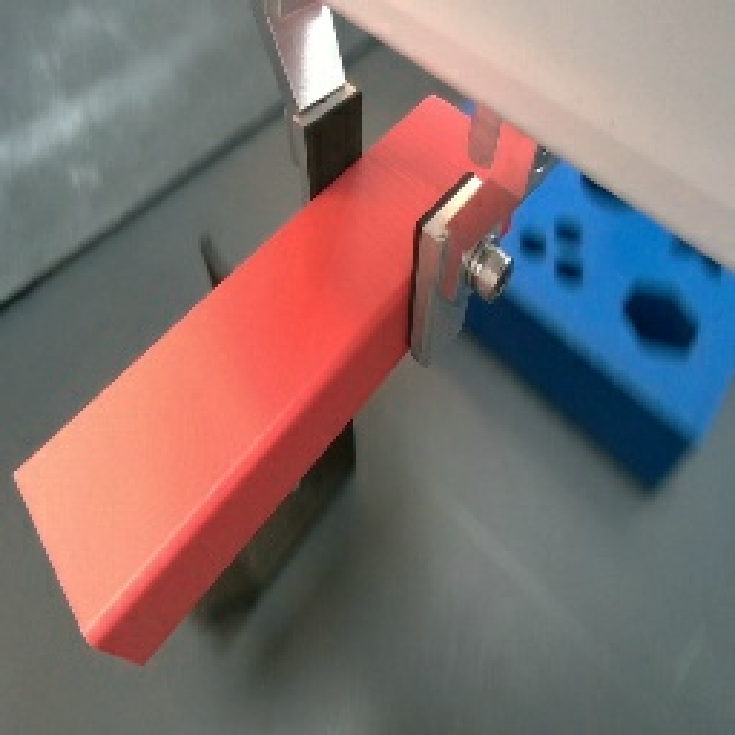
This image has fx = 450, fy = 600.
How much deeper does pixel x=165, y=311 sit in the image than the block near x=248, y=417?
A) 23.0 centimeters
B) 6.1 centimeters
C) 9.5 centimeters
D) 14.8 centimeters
A) 23.0 centimeters
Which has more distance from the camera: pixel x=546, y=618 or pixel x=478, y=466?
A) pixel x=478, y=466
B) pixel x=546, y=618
A) pixel x=478, y=466
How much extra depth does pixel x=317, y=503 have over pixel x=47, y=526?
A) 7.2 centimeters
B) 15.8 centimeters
B) 15.8 centimeters
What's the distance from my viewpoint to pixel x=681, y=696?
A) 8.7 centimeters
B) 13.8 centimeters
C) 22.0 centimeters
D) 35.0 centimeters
C) 22.0 centimeters
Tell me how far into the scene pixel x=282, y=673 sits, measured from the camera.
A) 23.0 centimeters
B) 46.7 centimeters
A) 23.0 centimeters
